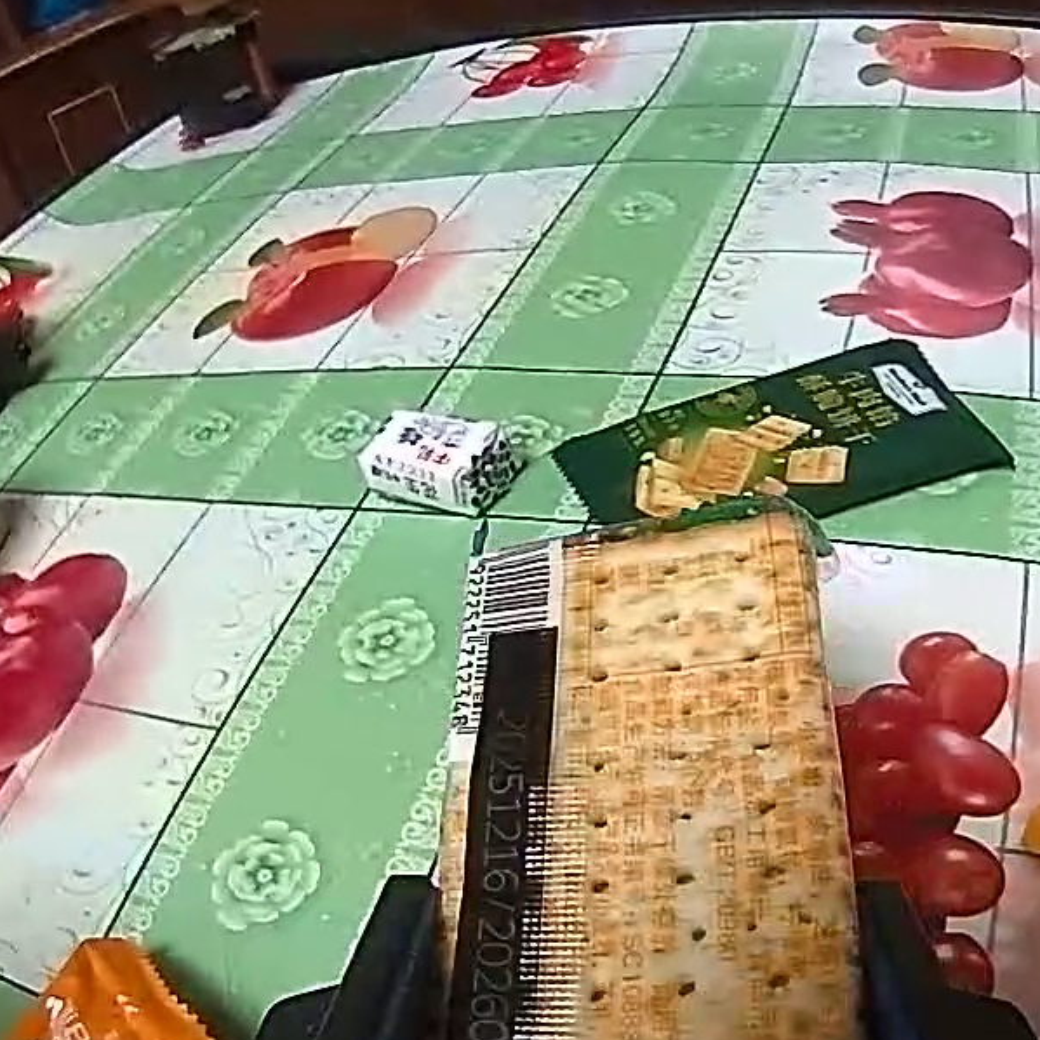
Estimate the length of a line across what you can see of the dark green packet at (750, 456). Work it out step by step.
True size ~ 9.0 cm
Endpoints: (583, 503), (959, 399)
Apparent size = sqrt((959 - 583)**2 + (503 - 399)**2) = 390 px
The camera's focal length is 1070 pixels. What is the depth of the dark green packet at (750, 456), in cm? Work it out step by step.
Distance from the camera = focal length * true size / apparent size = 1070 * 9.0 / 390 = 24.7 cm
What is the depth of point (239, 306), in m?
0.351
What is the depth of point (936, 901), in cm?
16.4
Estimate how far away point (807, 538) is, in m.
0.136
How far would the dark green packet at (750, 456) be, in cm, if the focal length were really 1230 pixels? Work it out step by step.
Distance from the camera = focal length * true size / apparent size = 1230 * 9.0 / 390 = 28.4 cm
